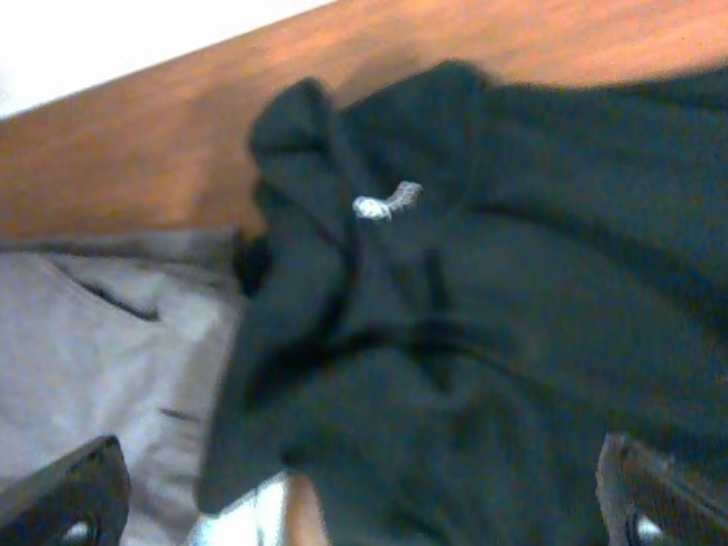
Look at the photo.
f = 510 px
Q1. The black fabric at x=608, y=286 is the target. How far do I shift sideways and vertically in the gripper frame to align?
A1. right by 0.136 metres; down by 0.054 metres

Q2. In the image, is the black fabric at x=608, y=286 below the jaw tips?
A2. no

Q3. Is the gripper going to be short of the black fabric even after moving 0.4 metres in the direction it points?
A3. no

